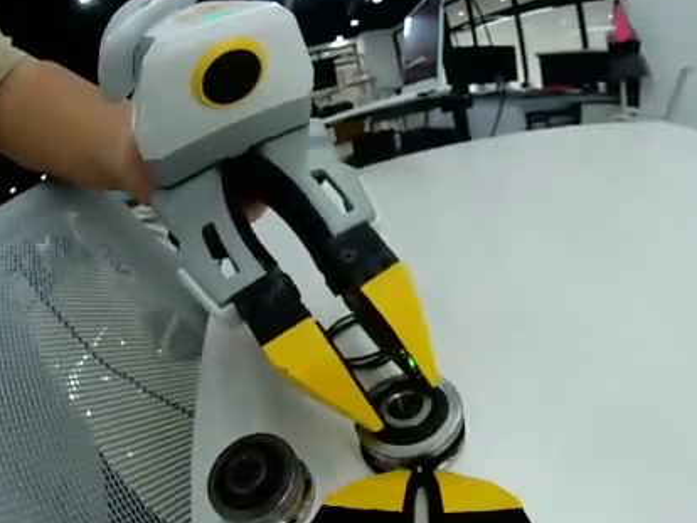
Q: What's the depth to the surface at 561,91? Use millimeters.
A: Estimated at 1681 millimeters.
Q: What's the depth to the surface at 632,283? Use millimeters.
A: Estimated at 165 millimeters.
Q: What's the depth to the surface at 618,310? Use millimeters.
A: Estimated at 150 millimeters.
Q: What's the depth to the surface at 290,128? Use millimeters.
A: Estimated at 154 millimeters.
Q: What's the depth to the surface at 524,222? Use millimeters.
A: Estimated at 268 millimeters.
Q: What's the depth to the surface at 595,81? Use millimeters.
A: Estimated at 1887 millimeters.
